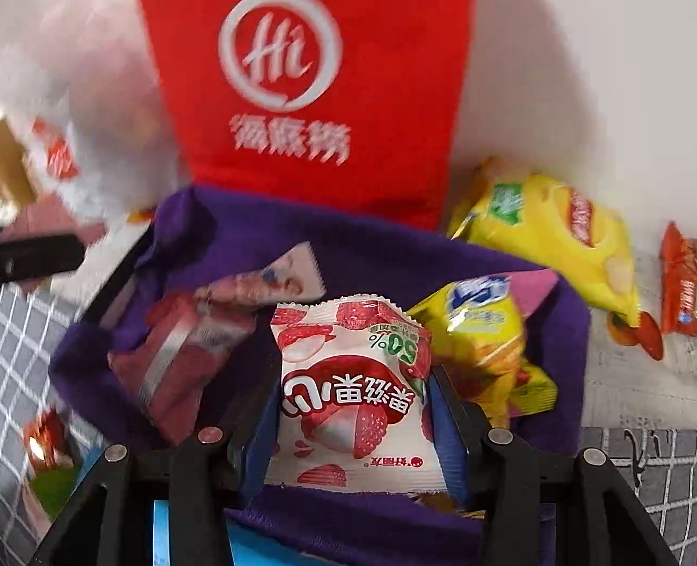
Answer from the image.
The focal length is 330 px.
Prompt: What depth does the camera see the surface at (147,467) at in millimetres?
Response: 64 mm.

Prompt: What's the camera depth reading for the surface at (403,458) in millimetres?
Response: 90 mm.

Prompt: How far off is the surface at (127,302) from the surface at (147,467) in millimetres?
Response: 207 mm.

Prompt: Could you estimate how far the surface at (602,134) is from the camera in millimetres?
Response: 213 mm.

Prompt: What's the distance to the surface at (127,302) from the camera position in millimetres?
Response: 225 mm.

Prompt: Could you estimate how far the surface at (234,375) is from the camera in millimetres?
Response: 198 mm.

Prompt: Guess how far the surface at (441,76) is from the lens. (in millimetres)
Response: 143 mm.

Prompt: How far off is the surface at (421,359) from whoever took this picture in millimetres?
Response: 110 mm.

